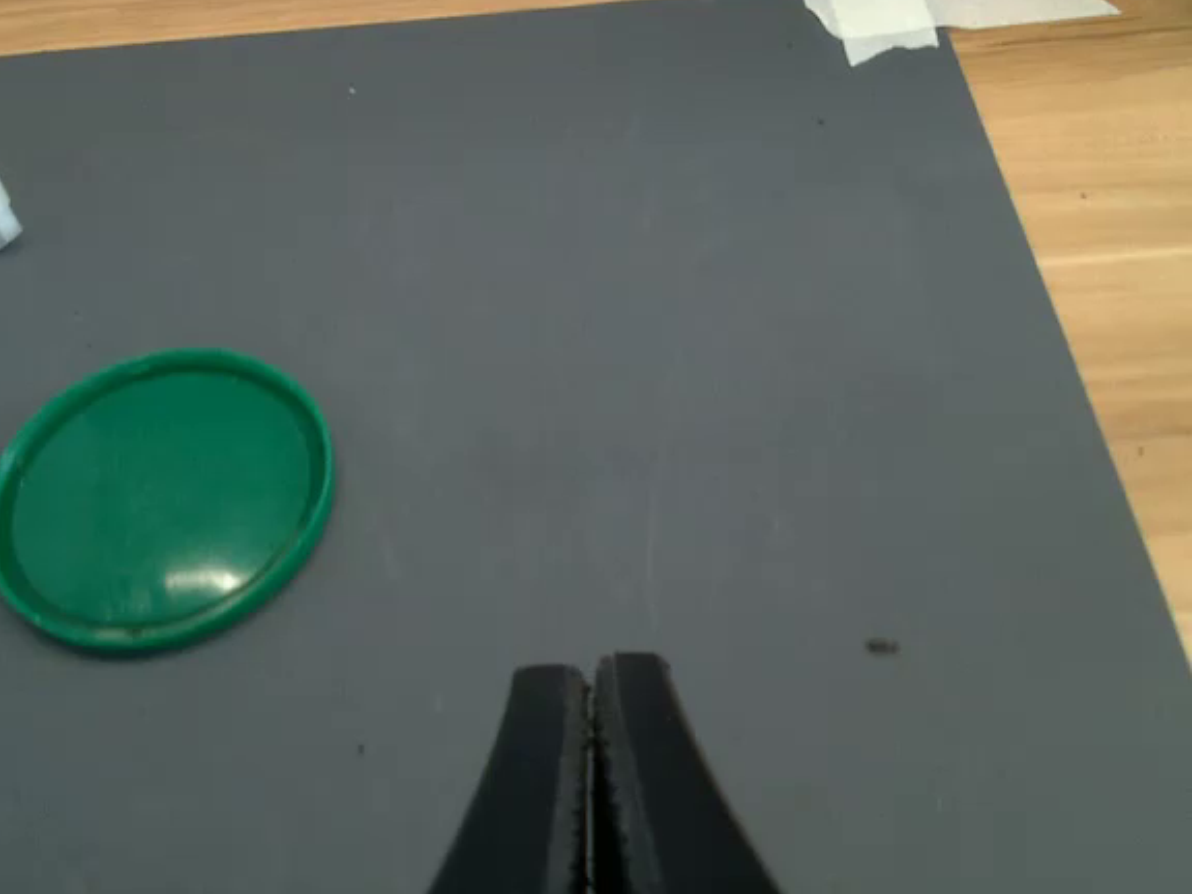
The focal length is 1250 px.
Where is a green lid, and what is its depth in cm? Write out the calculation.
Position in the image: (160, 497)
Edges: (1, 586), (319, 415)
Apparent span = sqrt((319 - 1)**2 + (586 - 415)**2) = 361 px
Actual span ~ 8.6 cm
Distance = focal length * actual span / apparent span = 1250 * 8.6 / 361 = 29.8 cm
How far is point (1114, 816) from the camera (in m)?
0.263
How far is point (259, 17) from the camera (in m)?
0.450
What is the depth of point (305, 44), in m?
0.437
